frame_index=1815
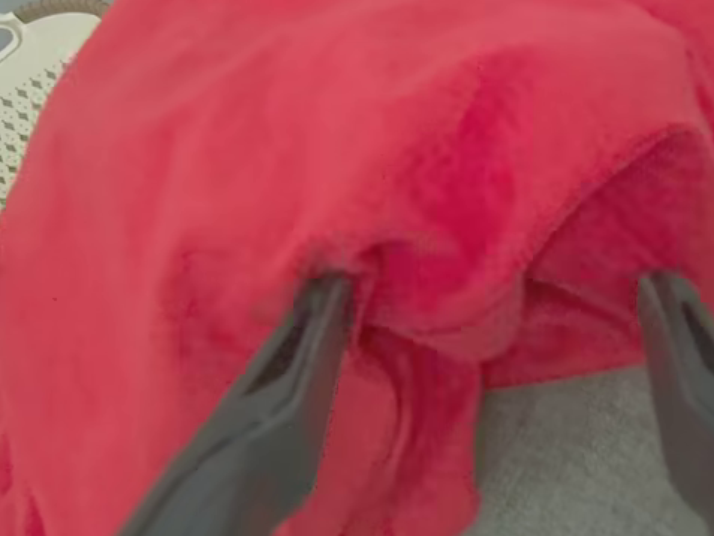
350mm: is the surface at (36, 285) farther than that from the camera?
no

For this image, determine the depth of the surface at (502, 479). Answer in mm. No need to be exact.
That's 128mm.

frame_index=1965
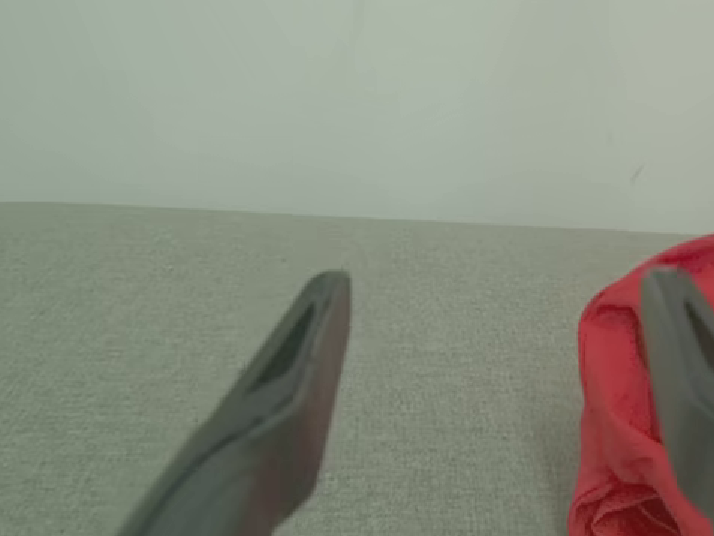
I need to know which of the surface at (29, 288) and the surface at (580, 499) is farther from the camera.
The farther one is the surface at (29, 288).

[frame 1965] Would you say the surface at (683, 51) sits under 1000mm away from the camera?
yes

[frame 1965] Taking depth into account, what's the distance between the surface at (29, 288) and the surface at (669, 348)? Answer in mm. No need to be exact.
Looks like 369mm.

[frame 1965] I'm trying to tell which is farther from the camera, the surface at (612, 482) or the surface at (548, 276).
The surface at (548, 276), I'd say.

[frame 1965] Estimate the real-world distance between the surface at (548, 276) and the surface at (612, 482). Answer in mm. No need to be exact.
It's about 204mm.

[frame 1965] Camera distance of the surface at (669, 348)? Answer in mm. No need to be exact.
It's 87mm away.

